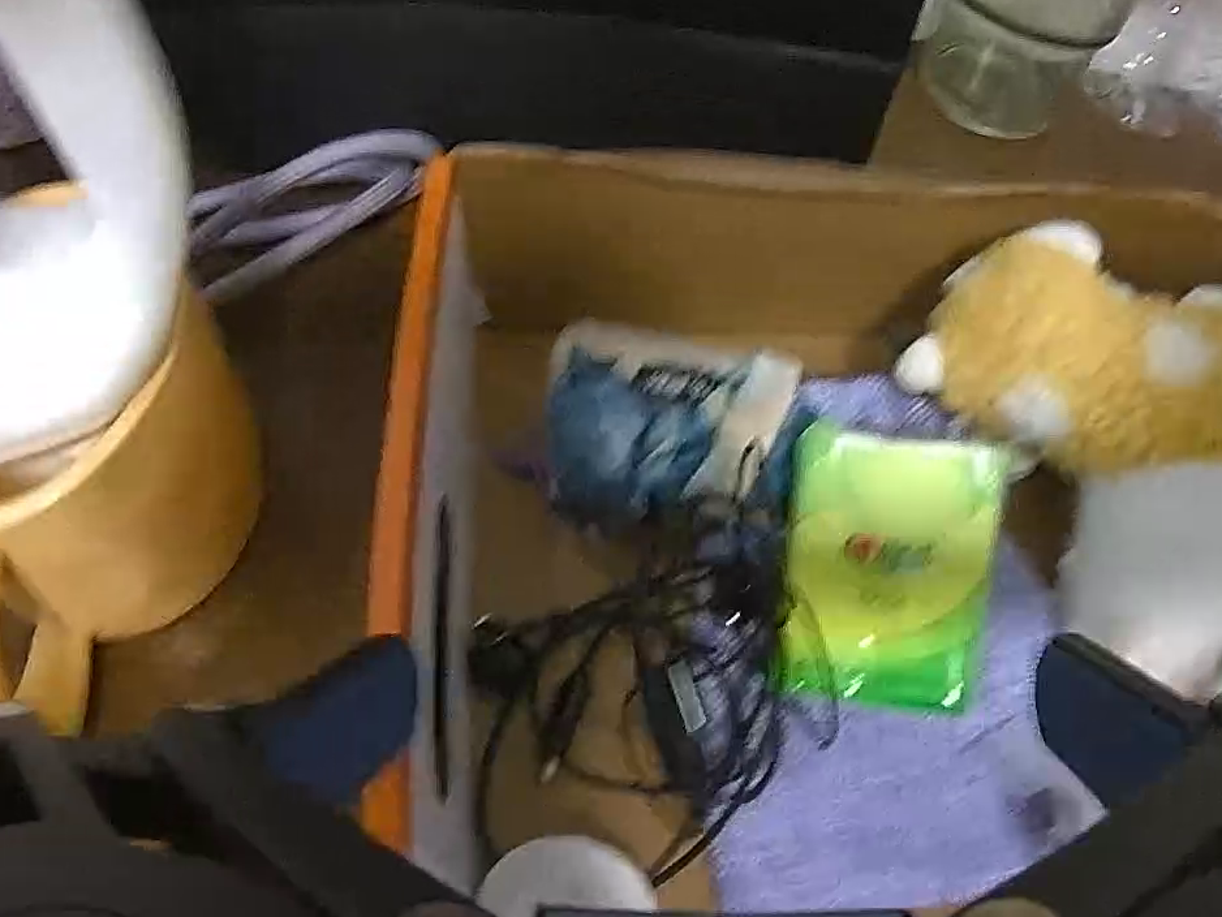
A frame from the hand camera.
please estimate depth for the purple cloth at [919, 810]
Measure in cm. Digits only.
21.2

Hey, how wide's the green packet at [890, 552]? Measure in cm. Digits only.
4.7

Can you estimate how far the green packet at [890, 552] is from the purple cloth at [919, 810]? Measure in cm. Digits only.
6.2

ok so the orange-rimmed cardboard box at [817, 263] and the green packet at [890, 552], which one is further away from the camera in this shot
orange-rimmed cardboard box

